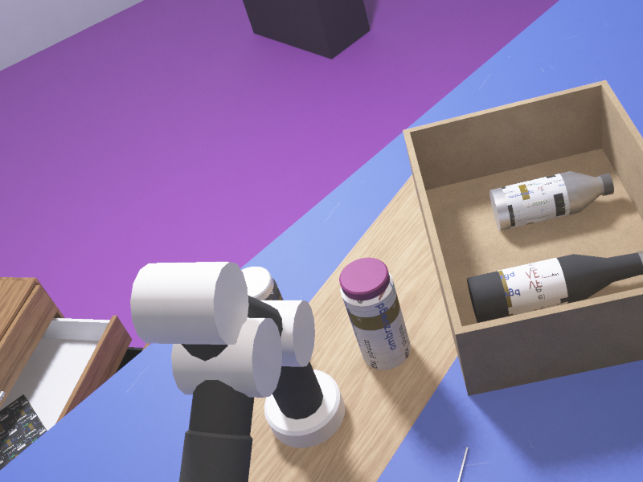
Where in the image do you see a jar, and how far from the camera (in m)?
(374, 313), 0.952 m

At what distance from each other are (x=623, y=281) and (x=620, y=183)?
0.192 m

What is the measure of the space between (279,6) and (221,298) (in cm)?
292.2

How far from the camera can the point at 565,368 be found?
0.953m

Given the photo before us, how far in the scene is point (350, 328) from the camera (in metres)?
1.098

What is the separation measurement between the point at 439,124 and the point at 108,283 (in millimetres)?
1798

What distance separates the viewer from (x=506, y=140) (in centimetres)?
120.5

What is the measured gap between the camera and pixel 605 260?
100.9 cm

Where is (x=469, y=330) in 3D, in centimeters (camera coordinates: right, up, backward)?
(16.6, -10.0, -89.5)

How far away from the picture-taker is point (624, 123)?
3.560ft

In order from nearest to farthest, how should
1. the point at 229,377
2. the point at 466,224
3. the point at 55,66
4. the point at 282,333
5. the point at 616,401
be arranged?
the point at 229,377
the point at 282,333
the point at 616,401
the point at 466,224
the point at 55,66

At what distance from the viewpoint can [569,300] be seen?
101.0cm

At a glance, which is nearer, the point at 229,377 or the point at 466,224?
the point at 229,377

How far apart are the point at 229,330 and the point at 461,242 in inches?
21.35

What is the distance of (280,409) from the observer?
3.200 ft

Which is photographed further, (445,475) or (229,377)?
(445,475)

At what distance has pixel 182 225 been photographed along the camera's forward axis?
2832mm

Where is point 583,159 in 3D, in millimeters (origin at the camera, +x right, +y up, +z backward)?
(400, 124, -1222)
